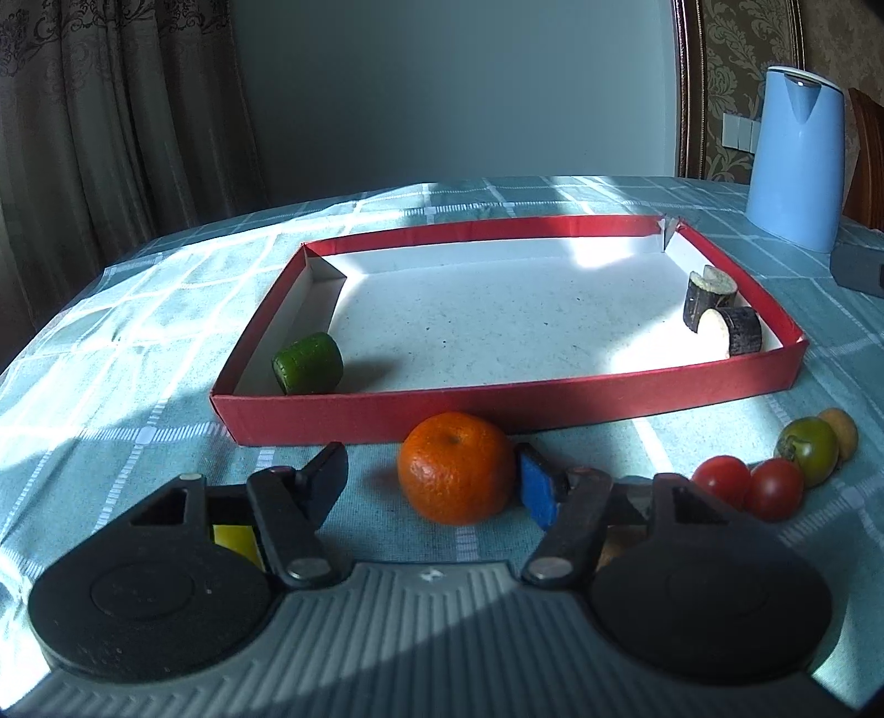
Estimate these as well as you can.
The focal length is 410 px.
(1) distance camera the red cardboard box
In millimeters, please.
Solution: ~248 millimetres
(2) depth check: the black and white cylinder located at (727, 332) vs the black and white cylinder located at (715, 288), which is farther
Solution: the black and white cylinder located at (715, 288)
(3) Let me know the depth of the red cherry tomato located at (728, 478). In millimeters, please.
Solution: ~120 millimetres
